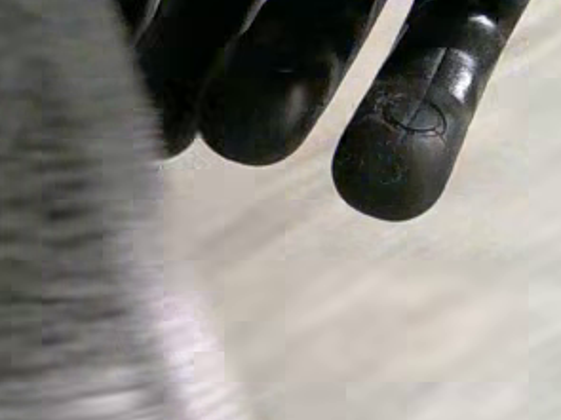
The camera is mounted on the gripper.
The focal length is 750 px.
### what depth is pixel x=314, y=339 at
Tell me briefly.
Along the camera's viewing axis, pixel x=314, y=339 is 54 centimeters out.

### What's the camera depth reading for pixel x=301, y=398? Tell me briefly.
Pixel x=301, y=398 sits 52 centimeters from the camera.

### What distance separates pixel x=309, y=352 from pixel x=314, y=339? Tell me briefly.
The Euclidean distance from pixel x=309, y=352 to pixel x=314, y=339 measures 1 centimeter.

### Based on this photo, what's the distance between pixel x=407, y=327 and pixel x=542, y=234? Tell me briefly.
The vector from pixel x=407, y=327 to pixel x=542, y=234 has a length of 13 centimeters.

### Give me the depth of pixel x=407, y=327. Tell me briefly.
Pixel x=407, y=327 sits 55 centimeters from the camera.

